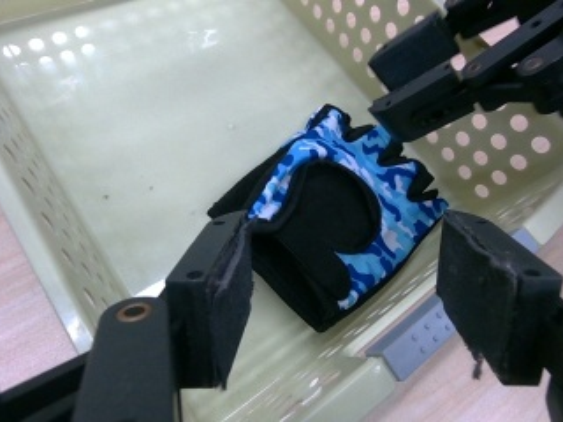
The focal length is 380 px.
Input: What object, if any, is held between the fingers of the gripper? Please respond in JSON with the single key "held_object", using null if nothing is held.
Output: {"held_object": null}
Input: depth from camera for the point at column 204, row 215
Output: approximately 213 mm
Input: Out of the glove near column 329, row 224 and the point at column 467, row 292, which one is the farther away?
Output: the glove near column 329, row 224
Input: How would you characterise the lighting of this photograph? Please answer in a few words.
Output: Bright, with some reflective glare.
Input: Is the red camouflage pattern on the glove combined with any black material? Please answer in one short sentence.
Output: The camouflage pattern is blue rather than red, and it is combined with black material.
